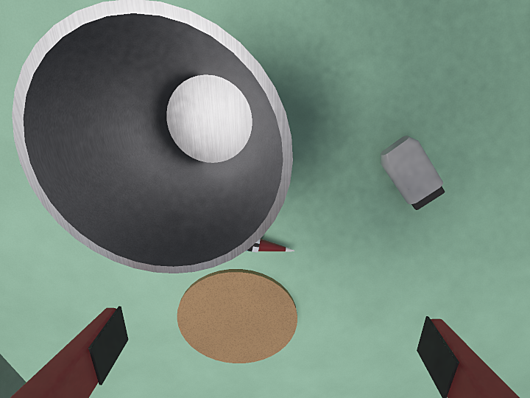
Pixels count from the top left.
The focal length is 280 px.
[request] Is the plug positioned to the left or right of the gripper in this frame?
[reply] Right.
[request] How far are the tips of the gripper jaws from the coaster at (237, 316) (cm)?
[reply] 14.3 centimetres.
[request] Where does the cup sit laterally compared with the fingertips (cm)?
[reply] 6.6 centimetres left.
